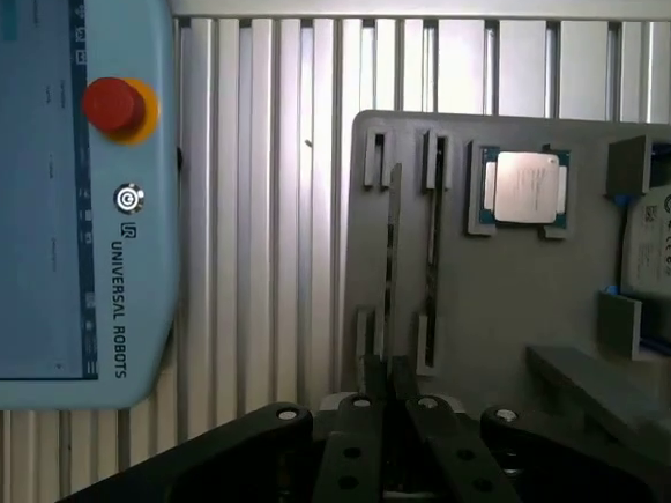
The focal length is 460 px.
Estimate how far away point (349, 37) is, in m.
0.294
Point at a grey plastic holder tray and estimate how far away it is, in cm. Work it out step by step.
Pixel: (517, 288)
Edges: (348, 257), (614, 271)
Span in pixels = sqrt((614 - 348)**2 + (271 - 257)**2) = 266 px
Physical span ~ 16.9 cm
Distance from the camera = focal length * physical span / span in pixels = 460 * 16.9 / 266 = 29.2 cm
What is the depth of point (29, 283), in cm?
26.6
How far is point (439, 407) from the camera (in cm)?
10.8
